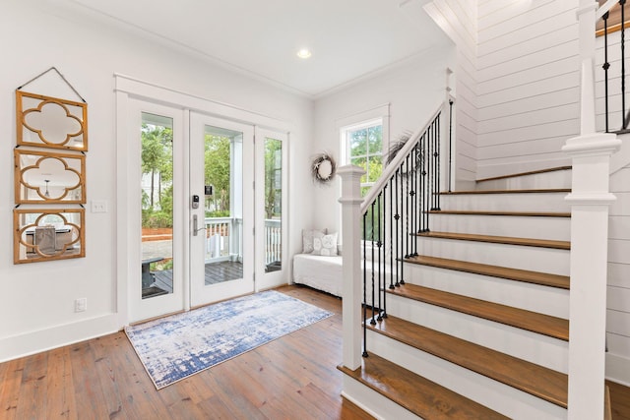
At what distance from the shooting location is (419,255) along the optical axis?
7.64 feet

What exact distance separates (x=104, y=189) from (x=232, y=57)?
6.88 feet

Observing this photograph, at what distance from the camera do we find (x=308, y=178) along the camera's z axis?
470cm

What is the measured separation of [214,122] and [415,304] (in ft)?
10.3

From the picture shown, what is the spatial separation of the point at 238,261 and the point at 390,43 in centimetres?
331

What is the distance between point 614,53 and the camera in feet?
8.01

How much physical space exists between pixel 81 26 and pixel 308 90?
2.76 metres

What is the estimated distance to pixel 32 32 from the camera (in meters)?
2.42

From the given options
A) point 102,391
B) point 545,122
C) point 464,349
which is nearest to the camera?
point 464,349

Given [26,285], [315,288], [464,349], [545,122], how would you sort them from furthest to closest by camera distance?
[315,288], [545,122], [26,285], [464,349]

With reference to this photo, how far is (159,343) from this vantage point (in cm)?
252

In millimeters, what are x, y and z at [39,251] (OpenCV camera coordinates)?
(-2428, 365, 2443)

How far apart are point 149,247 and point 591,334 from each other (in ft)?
11.6

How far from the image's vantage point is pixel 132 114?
2.94 m

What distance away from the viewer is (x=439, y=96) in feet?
9.04

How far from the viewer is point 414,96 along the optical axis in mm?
3469

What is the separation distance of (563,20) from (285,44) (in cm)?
284

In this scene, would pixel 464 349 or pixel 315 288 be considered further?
pixel 315 288

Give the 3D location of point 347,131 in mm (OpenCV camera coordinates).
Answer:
(516, -1233, 4336)

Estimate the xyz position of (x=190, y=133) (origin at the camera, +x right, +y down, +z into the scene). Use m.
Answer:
(-1.50, -0.93, 3.34)

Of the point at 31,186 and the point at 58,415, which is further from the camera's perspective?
the point at 31,186

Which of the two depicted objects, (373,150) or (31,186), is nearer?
(31,186)

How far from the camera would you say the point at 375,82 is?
3.88m
